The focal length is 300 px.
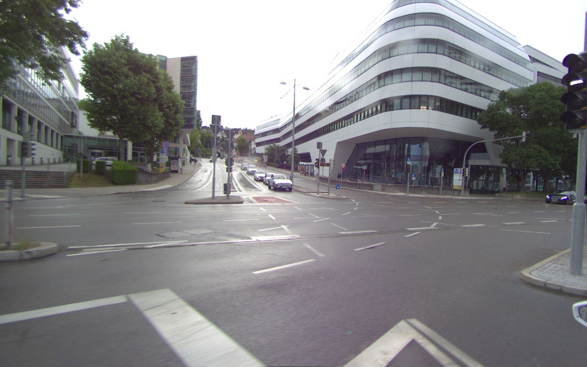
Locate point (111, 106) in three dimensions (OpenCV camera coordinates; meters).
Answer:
(-20.23, -8.37, 33.01)

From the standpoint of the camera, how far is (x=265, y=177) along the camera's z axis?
39088 mm

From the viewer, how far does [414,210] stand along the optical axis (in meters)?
16.9

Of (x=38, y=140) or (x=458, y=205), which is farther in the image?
(x=38, y=140)

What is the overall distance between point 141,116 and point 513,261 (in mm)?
39080

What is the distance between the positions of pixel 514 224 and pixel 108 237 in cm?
1518

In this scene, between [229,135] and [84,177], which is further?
[84,177]

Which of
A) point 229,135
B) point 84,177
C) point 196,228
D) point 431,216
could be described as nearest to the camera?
point 196,228

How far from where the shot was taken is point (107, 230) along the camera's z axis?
9.15 m

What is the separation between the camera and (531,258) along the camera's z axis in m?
6.82

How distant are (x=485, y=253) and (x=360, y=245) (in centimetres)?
291

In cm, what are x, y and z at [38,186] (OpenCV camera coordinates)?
(-2004, 3, 2349)

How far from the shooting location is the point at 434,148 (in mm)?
61128

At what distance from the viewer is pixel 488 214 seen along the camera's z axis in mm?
16463

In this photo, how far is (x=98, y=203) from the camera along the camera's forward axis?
16384 millimetres

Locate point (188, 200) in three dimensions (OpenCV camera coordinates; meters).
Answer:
(-6.33, 0.83, 17.73)

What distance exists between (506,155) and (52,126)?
7469cm

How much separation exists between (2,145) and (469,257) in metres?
42.4

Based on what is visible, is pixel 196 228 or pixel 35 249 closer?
pixel 35 249

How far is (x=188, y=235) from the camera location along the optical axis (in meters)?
8.73

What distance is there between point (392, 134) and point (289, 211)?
4230 cm

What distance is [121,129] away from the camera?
117 ft

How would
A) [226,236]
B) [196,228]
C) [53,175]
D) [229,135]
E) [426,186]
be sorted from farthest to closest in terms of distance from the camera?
1. [426,186]
2. [53,175]
3. [229,135]
4. [196,228]
5. [226,236]
